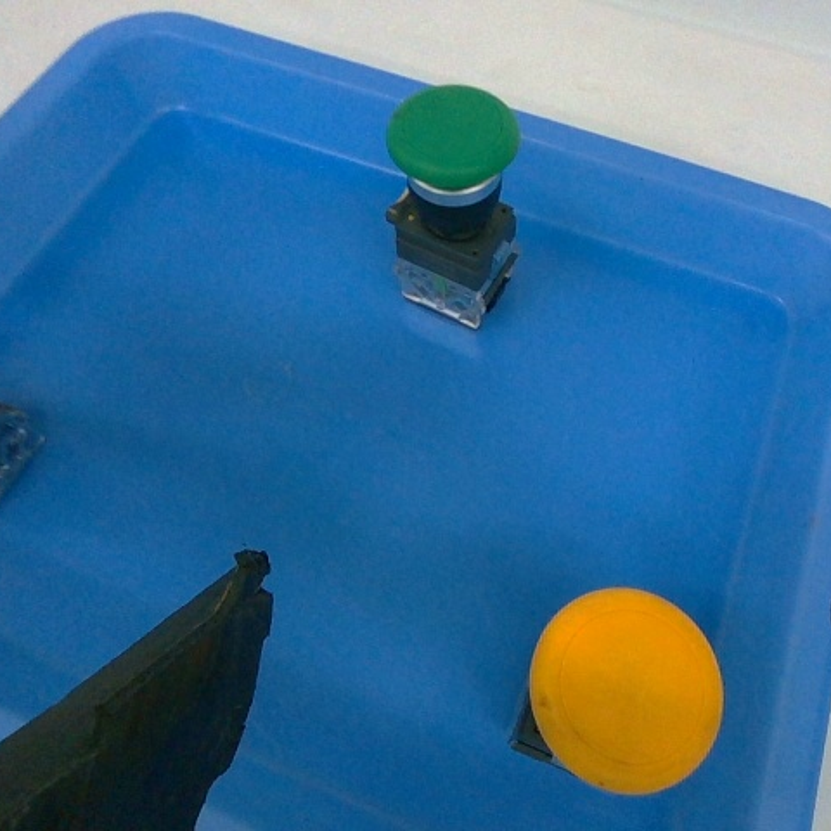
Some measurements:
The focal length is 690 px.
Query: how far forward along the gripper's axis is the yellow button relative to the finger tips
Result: 2 cm in the pointing direction.
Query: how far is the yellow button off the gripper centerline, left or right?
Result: Best guess: 2 cm right.
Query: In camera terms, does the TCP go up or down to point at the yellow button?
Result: Down, in its own frame.
